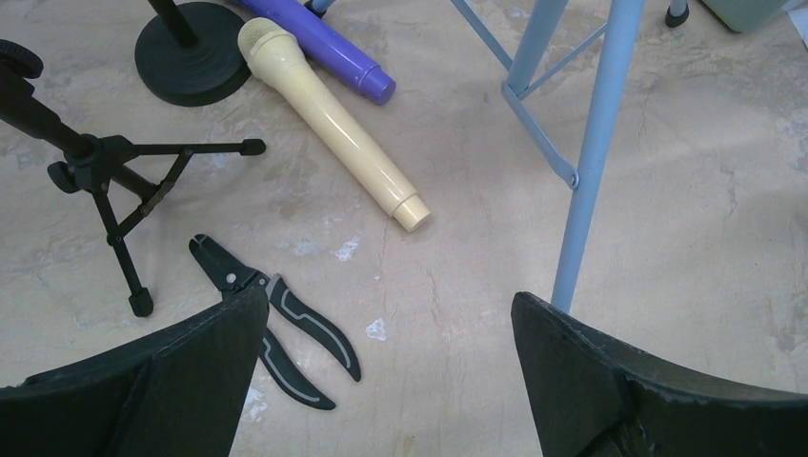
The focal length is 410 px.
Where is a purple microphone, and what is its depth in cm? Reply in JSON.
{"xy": [327, 47], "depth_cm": 36.8}
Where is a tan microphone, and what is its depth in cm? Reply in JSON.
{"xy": [268, 43], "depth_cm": 34.9}
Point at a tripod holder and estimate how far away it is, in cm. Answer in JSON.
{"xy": [96, 157], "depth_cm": 26.4}
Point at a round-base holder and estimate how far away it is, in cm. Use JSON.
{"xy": [191, 75], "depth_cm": 37.1}
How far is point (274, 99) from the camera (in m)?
0.39
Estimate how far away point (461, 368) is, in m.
0.32
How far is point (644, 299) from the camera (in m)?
0.34
